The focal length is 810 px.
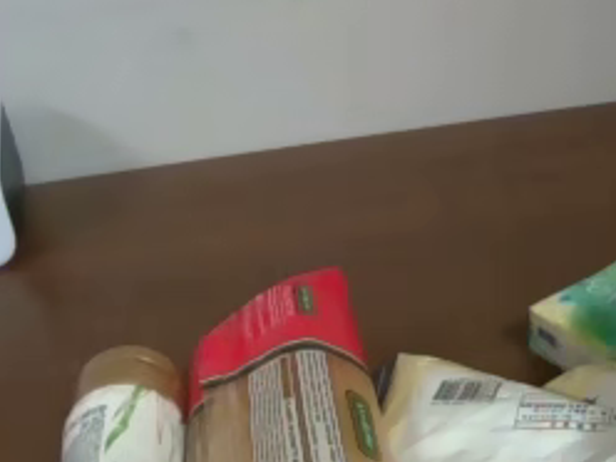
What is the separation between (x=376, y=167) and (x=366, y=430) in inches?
12.64

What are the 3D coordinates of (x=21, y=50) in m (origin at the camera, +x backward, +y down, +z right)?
(-0.596, -0.133, -0.211)

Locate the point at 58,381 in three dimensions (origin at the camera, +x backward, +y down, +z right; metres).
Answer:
(-0.415, 0.077, -0.128)

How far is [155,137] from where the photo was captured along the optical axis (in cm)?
63.2

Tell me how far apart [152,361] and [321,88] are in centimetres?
32.3

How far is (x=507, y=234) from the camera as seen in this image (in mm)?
475

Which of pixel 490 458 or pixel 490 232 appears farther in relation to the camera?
pixel 490 232

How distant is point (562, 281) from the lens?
42.6cm

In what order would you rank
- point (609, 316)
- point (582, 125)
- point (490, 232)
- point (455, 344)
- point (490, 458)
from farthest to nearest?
point (582, 125) > point (490, 232) > point (455, 344) > point (609, 316) > point (490, 458)

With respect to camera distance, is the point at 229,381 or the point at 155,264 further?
the point at 155,264

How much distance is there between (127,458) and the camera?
28.4cm

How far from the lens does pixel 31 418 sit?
0.392 meters

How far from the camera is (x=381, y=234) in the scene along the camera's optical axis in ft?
1.631

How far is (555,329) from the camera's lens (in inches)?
13.82

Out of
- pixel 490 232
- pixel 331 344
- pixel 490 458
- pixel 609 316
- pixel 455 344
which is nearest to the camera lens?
pixel 490 458

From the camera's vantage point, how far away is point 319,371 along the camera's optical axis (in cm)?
29.9

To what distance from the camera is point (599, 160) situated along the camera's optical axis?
21.27 inches

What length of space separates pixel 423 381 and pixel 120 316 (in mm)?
202

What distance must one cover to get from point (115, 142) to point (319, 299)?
0.345 meters

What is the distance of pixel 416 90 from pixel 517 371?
0.982ft

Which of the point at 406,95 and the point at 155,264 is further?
the point at 406,95

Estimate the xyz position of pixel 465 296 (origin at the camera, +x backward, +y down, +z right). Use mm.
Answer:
(-425, 35, 84)

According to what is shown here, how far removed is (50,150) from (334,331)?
1.287 ft
